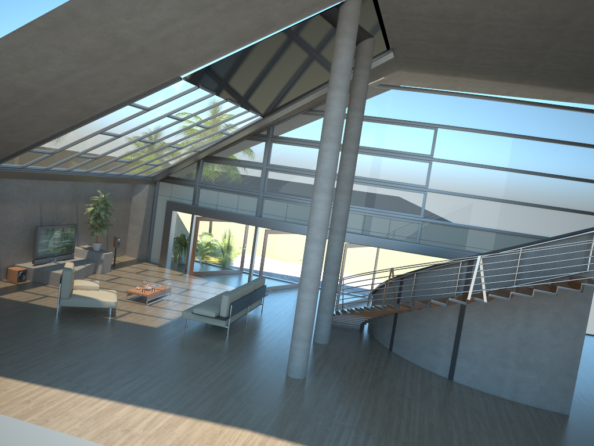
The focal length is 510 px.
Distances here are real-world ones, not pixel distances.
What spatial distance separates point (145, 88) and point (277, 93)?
3.96 m

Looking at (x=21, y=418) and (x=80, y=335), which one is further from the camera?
(x=80, y=335)

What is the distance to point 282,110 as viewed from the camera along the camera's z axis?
565 inches

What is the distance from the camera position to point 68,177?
13454 mm

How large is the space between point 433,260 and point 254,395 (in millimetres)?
23525

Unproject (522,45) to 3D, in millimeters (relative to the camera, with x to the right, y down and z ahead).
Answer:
(4797, -3762, 10922)

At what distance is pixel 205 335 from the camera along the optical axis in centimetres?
1119

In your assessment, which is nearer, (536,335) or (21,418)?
(21,418)

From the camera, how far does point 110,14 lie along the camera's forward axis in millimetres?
6911

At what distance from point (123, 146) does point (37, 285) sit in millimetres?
4260

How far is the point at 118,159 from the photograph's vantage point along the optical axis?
1380cm

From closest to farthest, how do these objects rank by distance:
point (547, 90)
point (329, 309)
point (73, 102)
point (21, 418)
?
point (21, 418) < point (73, 102) < point (329, 309) < point (547, 90)

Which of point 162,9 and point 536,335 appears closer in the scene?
point 162,9

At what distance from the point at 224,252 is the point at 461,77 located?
935 cm

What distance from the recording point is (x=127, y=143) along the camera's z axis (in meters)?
12.7

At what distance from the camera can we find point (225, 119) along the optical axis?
13.6 meters

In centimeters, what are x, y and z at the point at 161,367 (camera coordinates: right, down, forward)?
(-241, 258, 916)

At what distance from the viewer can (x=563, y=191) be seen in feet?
48.0

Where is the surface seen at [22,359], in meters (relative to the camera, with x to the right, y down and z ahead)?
(-4.62, 2.30, 8.67)

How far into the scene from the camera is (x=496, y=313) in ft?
33.1

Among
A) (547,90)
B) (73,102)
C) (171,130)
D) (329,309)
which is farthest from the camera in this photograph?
(547,90)

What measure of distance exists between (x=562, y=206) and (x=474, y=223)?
248 cm

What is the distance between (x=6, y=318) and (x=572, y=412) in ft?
37.2
